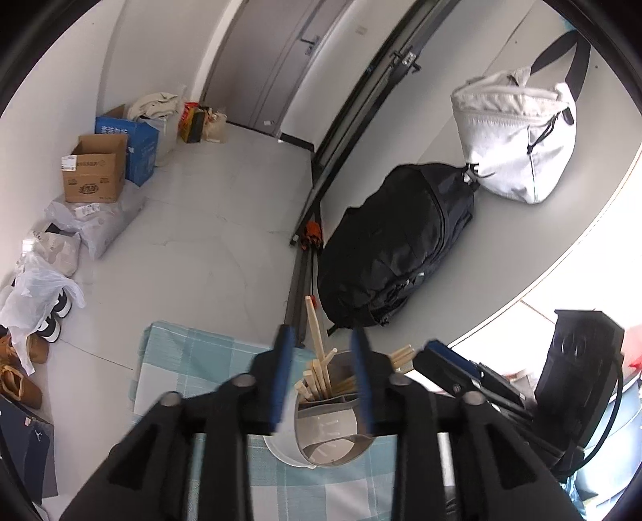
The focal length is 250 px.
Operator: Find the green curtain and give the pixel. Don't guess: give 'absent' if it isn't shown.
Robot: absent
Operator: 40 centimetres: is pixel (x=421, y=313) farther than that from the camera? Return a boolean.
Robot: True
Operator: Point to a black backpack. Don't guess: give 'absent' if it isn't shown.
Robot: (x=393, y=244)
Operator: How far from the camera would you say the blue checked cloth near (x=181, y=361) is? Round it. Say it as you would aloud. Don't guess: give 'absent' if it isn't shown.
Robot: Twenty-nine centimetres.
